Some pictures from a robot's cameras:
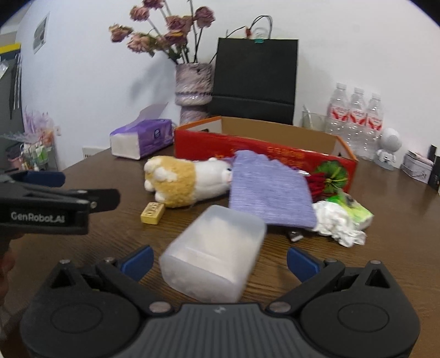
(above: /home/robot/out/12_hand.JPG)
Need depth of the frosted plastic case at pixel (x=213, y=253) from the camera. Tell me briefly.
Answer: 15.1 cm, roughly.
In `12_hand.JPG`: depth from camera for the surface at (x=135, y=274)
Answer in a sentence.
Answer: It's roughly 10.1 cm from the lens.
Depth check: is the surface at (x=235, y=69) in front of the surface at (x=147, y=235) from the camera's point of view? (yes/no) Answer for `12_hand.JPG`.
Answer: No.
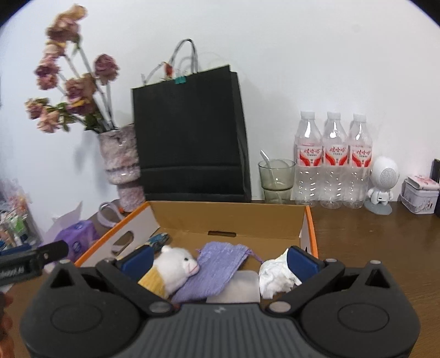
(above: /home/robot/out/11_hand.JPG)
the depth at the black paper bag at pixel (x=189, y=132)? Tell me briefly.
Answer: Around 41.7 cm.
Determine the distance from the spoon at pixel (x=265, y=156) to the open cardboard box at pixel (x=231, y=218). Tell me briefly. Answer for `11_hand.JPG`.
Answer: Looks like 20.3 cm.
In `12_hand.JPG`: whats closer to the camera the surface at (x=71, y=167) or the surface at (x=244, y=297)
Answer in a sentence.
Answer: The surface at (x=244, y=297) is nearer the lens.
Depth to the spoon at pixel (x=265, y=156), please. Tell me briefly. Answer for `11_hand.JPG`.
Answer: Estimated at 50.5 cm.
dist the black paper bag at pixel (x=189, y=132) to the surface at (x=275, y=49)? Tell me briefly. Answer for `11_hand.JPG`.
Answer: Around 29.1 cm.
